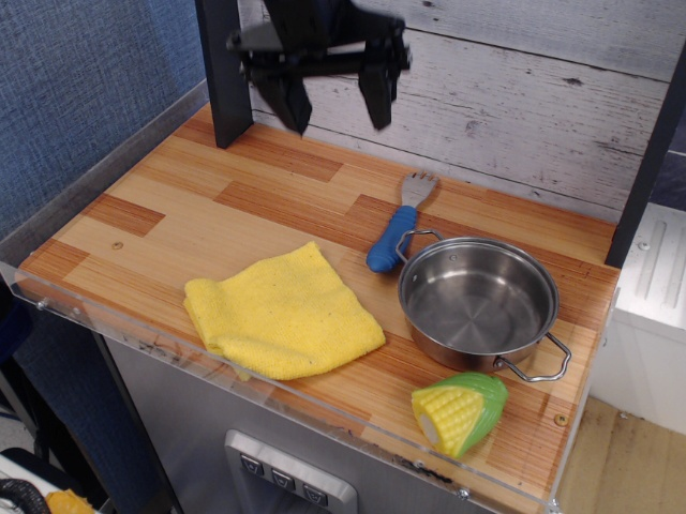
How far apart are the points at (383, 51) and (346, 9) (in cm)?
3.3
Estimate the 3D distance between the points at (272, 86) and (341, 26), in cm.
5.4
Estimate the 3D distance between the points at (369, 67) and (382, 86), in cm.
1.3
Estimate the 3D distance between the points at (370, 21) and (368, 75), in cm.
2.8
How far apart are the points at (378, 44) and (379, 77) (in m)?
0.02
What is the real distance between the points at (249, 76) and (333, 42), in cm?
6.7
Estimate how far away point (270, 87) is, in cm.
37.8
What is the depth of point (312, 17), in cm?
33.2
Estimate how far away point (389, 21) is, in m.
0.34
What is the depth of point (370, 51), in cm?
35.1
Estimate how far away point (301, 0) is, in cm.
32.4
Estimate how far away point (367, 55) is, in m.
0.35
